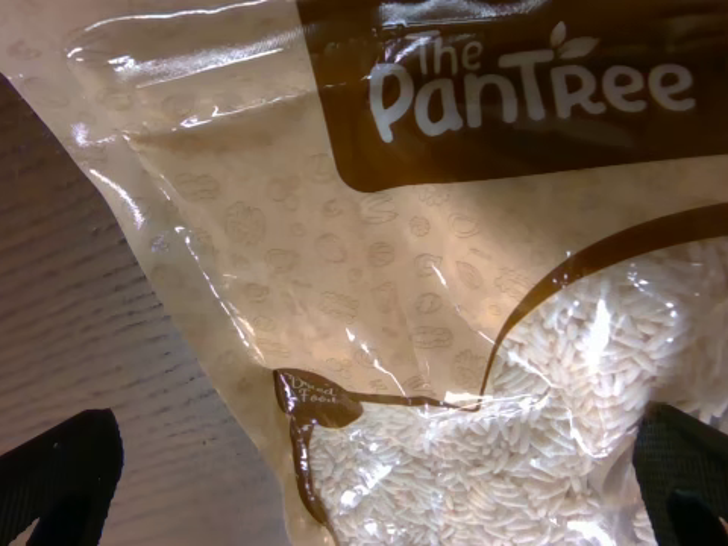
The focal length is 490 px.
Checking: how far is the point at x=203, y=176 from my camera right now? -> It's about 10cm away.
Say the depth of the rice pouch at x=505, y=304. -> About 10cm.
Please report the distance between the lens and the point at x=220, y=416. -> That's 14cm.
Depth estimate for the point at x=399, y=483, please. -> Its depth is about 12cm.
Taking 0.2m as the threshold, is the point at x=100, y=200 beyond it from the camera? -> no
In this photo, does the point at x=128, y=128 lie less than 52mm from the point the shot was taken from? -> no
